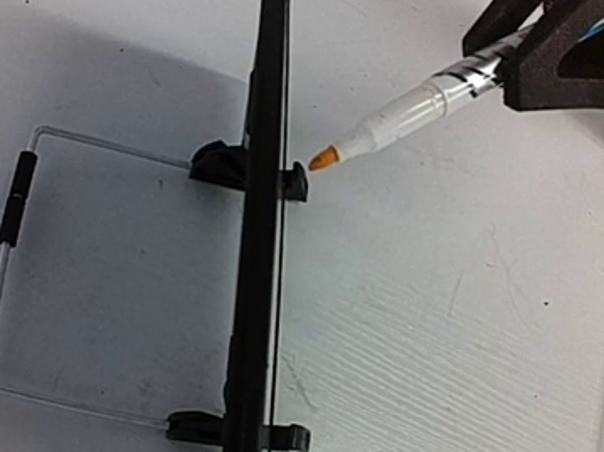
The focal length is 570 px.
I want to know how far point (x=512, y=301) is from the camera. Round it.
40 cm.

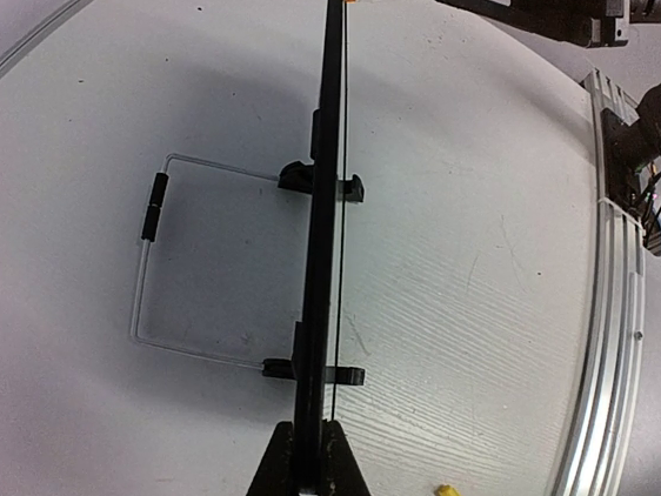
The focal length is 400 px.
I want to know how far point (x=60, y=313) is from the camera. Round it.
26 cm.

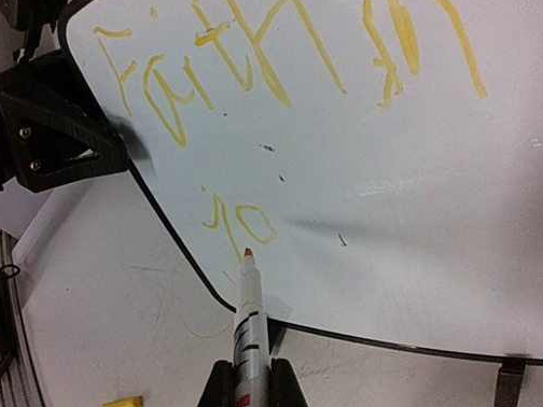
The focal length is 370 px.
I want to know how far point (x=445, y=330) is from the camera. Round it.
16 cm.

